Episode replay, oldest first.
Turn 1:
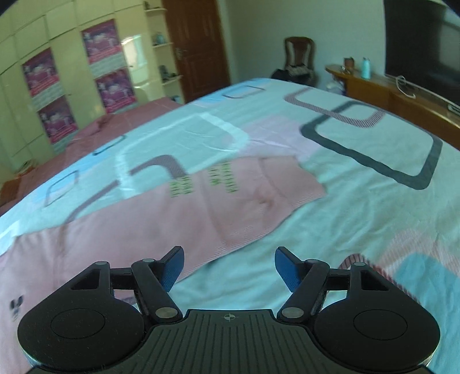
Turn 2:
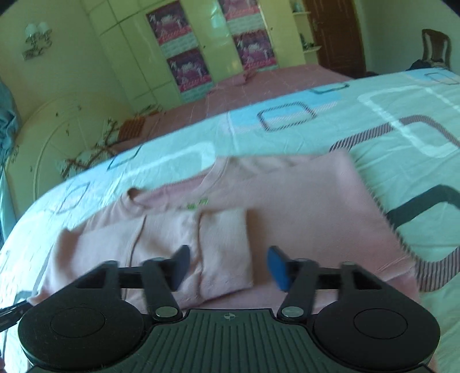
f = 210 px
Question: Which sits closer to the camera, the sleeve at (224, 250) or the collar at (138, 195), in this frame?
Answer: sleeve

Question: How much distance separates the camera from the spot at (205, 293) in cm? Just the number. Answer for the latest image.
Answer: 17.4

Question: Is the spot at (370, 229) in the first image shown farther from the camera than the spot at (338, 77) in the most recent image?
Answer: No.

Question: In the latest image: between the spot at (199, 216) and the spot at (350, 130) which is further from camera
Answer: spot at (350, 130)

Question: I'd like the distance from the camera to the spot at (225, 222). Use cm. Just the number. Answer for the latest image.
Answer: 23.2

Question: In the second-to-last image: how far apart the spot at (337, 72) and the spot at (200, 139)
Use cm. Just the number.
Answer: 155.0

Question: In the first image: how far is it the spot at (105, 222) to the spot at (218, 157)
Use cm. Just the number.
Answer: 21.4

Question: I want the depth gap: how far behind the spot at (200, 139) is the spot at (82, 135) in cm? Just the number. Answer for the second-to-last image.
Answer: 100.0

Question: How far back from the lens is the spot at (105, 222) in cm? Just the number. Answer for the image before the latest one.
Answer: 28.9

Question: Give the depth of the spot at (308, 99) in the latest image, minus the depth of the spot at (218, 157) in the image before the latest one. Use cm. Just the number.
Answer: 6.8

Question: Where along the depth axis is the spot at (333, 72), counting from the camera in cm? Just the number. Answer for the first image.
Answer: 135.5

